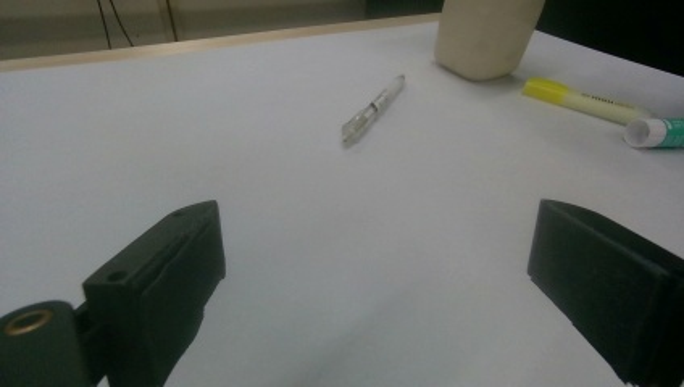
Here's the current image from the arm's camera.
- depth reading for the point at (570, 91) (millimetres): 354
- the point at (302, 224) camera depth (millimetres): 205
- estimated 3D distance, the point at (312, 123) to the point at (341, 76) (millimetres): 103
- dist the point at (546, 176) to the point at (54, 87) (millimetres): 414
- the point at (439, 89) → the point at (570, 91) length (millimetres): 132
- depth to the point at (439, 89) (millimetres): 365
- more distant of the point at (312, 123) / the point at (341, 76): point at (341, 76)
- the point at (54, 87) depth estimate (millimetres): 302
